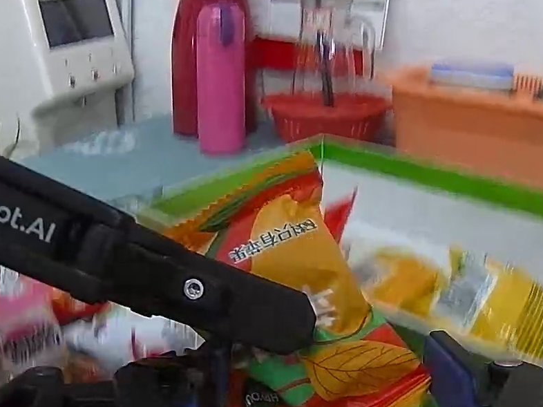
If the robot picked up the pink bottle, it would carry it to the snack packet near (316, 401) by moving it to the right in the frame.
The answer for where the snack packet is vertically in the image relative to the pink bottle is down.
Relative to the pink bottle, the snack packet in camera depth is closer.
